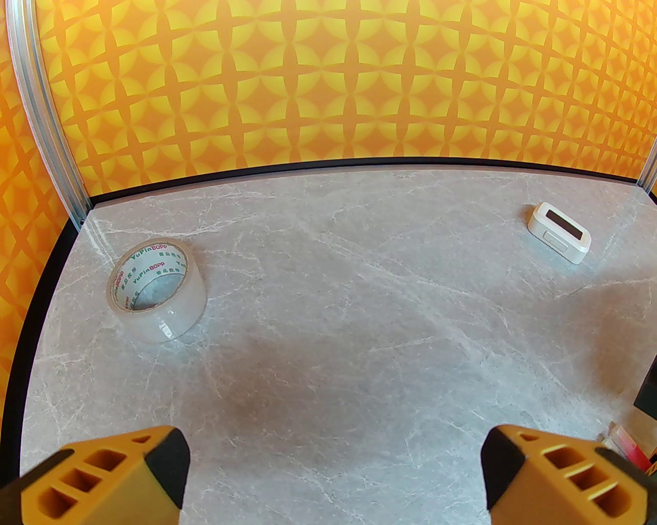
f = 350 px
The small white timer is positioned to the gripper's right.
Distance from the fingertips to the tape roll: 11.4 inches.
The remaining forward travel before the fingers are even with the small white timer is 10.5 inches.
